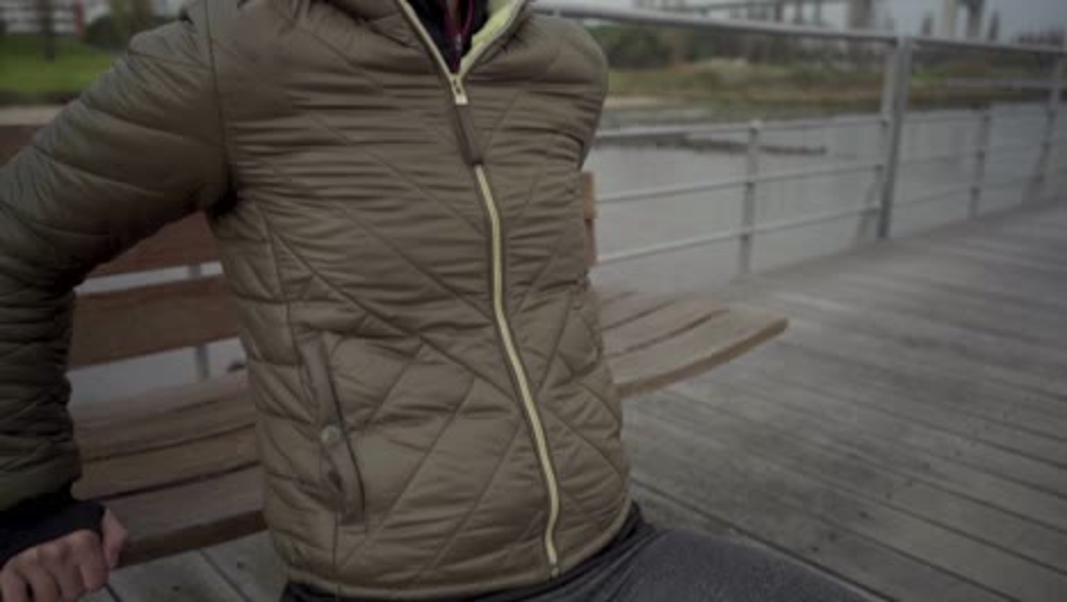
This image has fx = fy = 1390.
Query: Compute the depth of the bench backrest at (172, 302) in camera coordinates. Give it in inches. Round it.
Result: 115 inches
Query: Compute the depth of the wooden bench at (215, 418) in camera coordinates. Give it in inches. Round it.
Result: 107 inches
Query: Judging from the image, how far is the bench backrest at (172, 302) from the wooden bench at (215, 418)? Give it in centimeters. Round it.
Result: 33 centimeters
